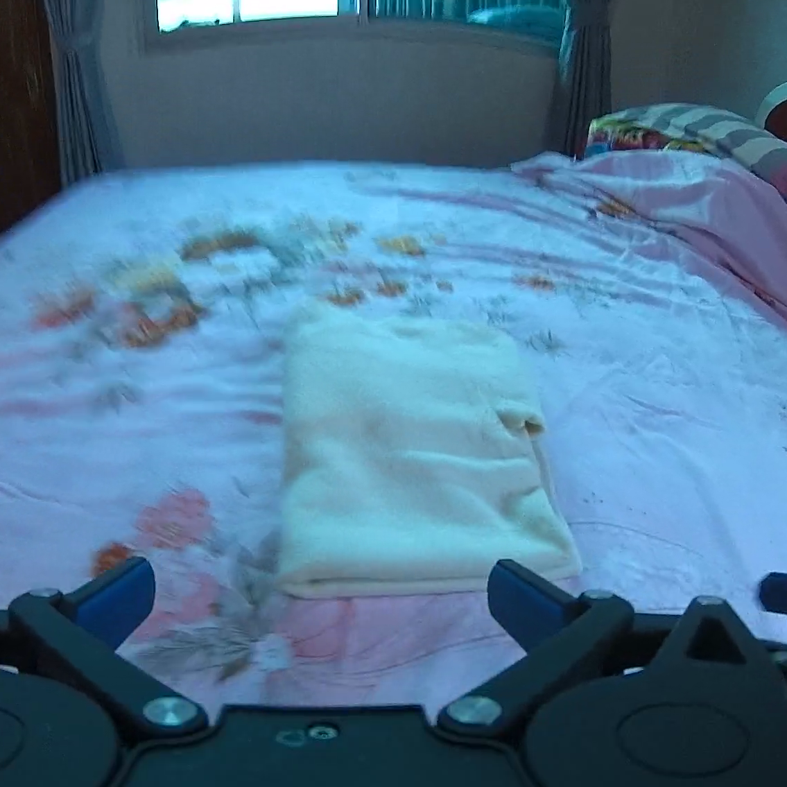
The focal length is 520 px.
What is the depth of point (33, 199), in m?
1.786
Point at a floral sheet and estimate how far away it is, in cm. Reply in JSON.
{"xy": [649, 359], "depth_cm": 47.3}
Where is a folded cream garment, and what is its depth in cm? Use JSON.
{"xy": [410, 449], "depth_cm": 34.2}
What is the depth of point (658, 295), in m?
0.592
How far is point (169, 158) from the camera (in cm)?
173.4
